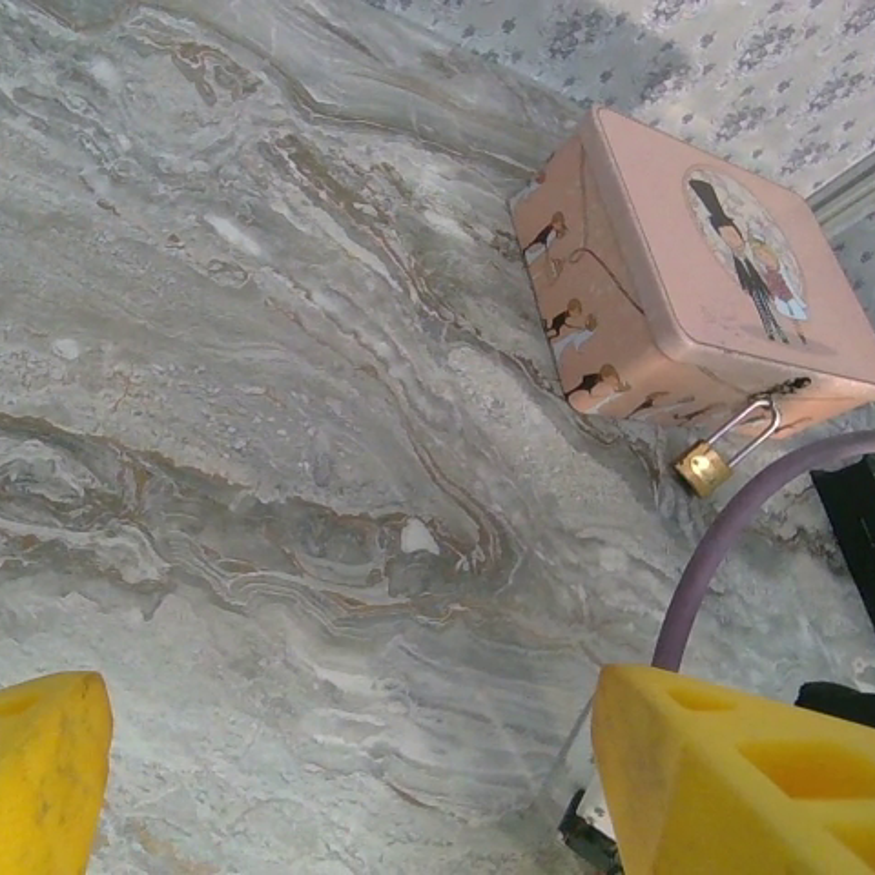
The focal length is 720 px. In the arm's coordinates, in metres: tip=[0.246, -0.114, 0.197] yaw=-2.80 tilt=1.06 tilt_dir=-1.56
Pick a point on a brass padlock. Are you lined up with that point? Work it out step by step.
Brass padlock: at (700, 465)
Where the gripper would land if lowered vertically: (76, 791)
Error right in the image ≈ 0.344 m
Error up in the image ≈ 0.195 m
Image right, in the arm's axes = (cos(yaw), sin(yaw)) = (cos(-2.80), sin(-2.80)) = (-0.942, -0.335)
Image up, in the arm's axes = (-sin(yaw), cos(yaw)) = (0.335, -0.942)
Move = error right * image right + error up * image up = 0.344 * (-0.942, -0.335) + 0.195 * (0.335, -0.942) = (-0.259, -0.299) m
Goal = tip + move = (0.246, -0.114) + (-0.259, -0.299) = (-0.013, -0.413) m
Length of the move = sqrt((-0.259)^2 + (-0.299)^2) = 0.396 m
Lined up (within 0.02 m)? 0.396 >= 0.02, so no
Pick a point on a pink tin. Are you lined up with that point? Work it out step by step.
Pink tin: at (697, 296)
Where the gripper would land if lowered vertically: (76, 791)
Error right in the image ≈ 0.275 m
Error up in the image ≈ 0.254 m
Image right, in the arm's axes = (cos(yaw), sin(yaw)) = (cos(-2.80), sin(-2.80)) = (-0.942, -0.335)
Image up, in the arm's axes = (-sin(yaw), cos(yaw)) = (0.335, -0.942)
Move = error right * image right + error up * image up = 0.275 * (-0.942, -0.335) + 0.254 * (0.335, -0.942) = (-0.174, -0.331) m
Goal = tip + move = (0.246, -0.114) + (-0.174, -0.331) = (0.072, -0.445) m
Length of the move = sqrt((-0.174)^2 + (-0.331)^2) = 0.374 m
Lined up (within 0.02 m)? 0.374 >= 0.02, so no
